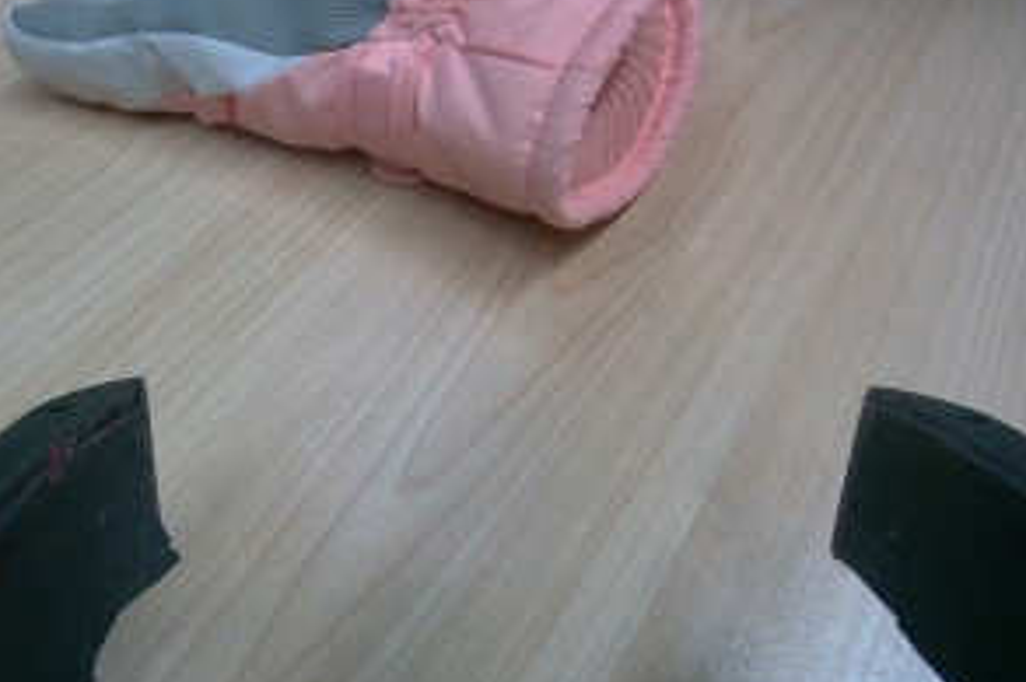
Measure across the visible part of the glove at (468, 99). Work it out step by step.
Physical size ≈ 17.0 cm
Edge pixels: (78, 99), (684, 99)
Apparent size = 684 - 78 = 606 px
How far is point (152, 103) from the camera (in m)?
0.21
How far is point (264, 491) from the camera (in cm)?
14.1
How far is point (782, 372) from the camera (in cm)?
15.3
